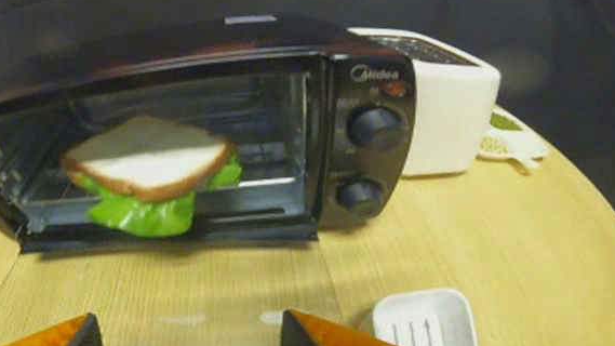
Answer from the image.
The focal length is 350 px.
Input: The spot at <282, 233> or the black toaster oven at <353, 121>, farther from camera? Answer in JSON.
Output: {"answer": "spot at <282, 233>"}
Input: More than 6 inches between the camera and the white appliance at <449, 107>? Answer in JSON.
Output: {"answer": true}
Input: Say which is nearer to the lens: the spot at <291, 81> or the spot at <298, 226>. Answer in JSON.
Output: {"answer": "spot at <291, 81>"}
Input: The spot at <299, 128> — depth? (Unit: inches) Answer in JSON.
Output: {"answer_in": 9.8}
